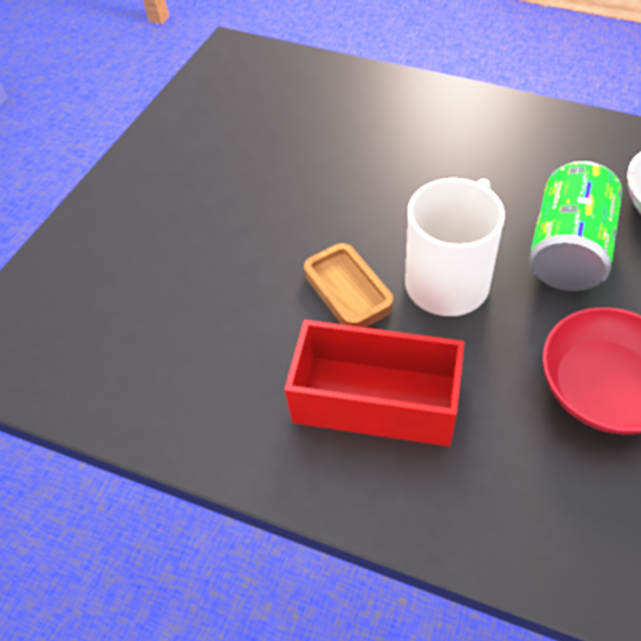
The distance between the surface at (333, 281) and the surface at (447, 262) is 13.0 cm.
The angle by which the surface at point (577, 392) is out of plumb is 90°.
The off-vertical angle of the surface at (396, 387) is 90°.
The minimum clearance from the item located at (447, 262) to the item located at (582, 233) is 3.3 cm.
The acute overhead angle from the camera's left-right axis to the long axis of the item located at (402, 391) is 12°.
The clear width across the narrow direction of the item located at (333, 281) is 4.0 cm.
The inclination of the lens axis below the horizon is 54°.
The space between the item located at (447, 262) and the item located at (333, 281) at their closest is 2.0 cm.
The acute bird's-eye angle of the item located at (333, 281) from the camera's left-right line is 59°.
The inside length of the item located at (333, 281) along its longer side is 7.9 cm.
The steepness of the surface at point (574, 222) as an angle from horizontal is 9°.
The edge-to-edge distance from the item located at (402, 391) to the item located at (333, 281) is 3.3 cm.
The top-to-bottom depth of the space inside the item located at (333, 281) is 0.8 cm.
